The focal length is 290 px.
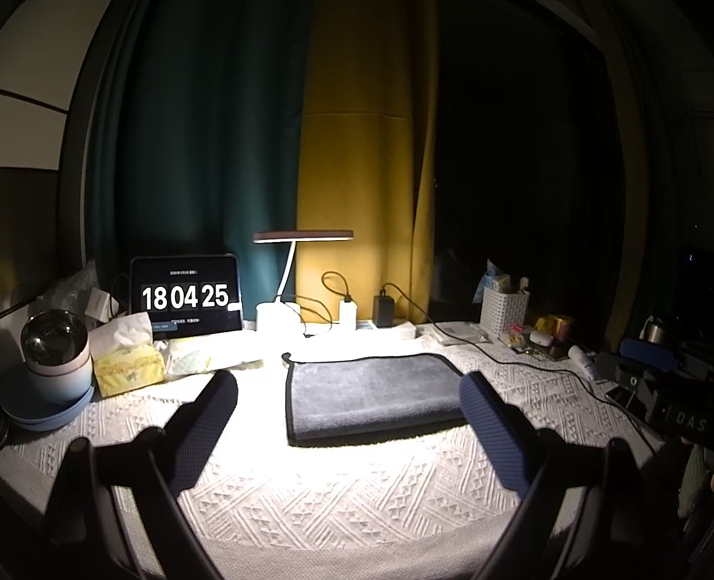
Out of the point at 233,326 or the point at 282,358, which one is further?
the point at 233,326

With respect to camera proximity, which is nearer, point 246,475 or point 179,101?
point 246,475

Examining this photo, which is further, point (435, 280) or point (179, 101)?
point (435, 280)

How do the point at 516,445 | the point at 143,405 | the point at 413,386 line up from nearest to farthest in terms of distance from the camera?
the point at 516,445 → the point at 143,405 → the point at 413,386

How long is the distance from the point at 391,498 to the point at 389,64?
2.527ft

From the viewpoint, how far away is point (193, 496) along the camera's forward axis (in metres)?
0.207

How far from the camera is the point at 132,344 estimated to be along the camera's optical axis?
1.170 feet

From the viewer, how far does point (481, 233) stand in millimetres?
732

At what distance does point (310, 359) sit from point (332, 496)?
1.013 feet

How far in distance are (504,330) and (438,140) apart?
50.9 centimetres

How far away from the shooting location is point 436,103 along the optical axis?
1.704 feet

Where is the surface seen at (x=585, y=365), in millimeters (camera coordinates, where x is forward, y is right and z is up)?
(466, 491, -157)

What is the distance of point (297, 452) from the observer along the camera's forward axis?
305 millimetres

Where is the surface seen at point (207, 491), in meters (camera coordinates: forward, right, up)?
(0.218, -0.152, -0.209)

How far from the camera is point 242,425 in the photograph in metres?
0.336

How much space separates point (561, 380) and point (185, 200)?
89.0cm

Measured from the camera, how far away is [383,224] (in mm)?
643

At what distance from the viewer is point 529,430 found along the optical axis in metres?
0.070

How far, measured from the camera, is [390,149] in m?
0.581

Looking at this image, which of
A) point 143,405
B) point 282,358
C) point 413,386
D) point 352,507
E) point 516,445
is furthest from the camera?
point 282,358

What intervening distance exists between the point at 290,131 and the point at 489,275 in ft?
1.966

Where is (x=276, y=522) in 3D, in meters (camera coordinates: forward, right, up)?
(0.203, -0.073, -0.220)

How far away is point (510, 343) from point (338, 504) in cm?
53.5
